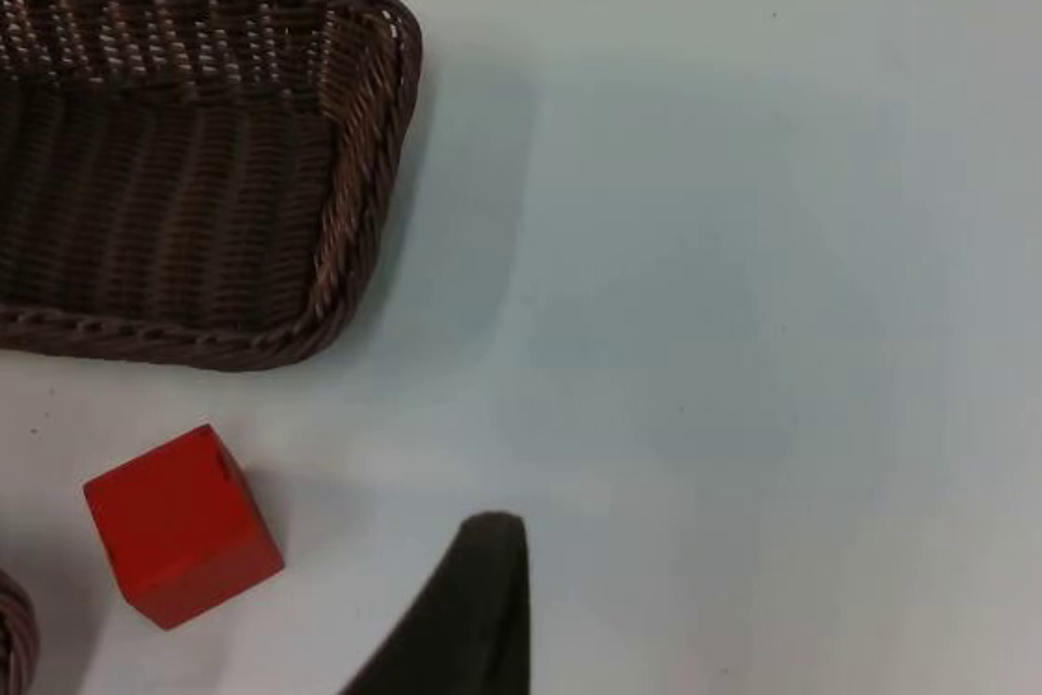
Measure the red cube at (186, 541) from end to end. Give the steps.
Physical size: about 6.4 cm
Edges: (143, 454), (217, 604)
Size in pixels = sqrt((217 - 143)^2 + (604 - 454)^2) = 167 px
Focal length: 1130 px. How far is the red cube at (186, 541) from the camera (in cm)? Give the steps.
Distance from the camera = focal length * physical size / size in pixels = 1130 * 6.4 / 167 = 43.3 cm
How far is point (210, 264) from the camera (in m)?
0.500
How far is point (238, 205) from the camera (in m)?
0.517
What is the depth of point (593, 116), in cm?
56.5
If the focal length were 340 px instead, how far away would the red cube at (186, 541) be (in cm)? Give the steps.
Distance from the camera = focal length * physical size / size in pixels = 340 * 6.4 / 167 = 13.0 cm
